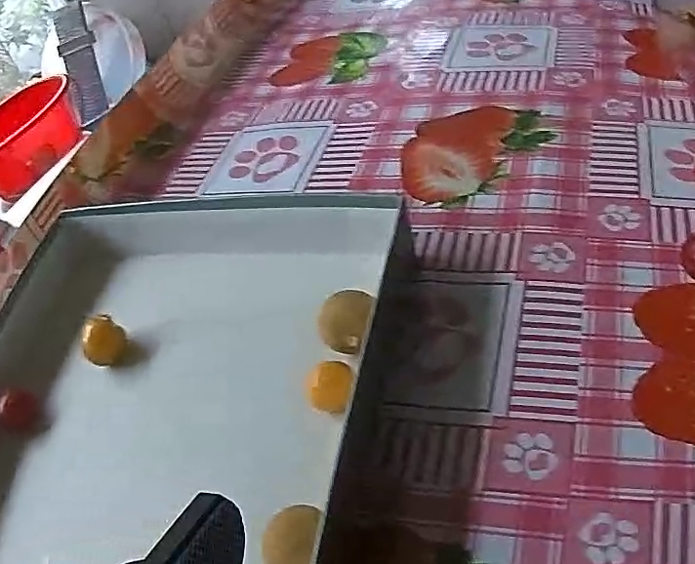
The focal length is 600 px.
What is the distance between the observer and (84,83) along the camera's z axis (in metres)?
1.593

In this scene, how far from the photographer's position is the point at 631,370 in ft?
0.685

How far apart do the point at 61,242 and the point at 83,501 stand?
155mm

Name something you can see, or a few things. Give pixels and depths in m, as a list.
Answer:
- kumquat (103, 339): 0.271 m
- red cup (26, 135): 1.307 m
- white tray (212, 264): 0.310 m

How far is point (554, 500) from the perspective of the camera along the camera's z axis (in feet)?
0.611

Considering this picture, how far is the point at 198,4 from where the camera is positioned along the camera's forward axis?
1.613m

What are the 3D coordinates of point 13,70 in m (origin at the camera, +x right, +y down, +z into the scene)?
(-1.144, -0.693, 1.695)

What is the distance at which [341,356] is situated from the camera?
248 millimetres

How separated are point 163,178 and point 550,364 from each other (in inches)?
11.11

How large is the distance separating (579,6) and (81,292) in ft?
1.333

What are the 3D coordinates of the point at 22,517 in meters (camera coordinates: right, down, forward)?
(-0.159, 0.103, 0.239)

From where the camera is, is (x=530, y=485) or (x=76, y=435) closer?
(x=530, y=485)

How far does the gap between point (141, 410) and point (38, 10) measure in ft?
6.209

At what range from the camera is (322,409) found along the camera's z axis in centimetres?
22.8

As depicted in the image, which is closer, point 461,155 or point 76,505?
point 76,505

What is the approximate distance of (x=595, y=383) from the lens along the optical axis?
20.9 cm

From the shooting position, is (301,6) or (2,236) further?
(2,236)

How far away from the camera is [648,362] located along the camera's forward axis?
0.208 m
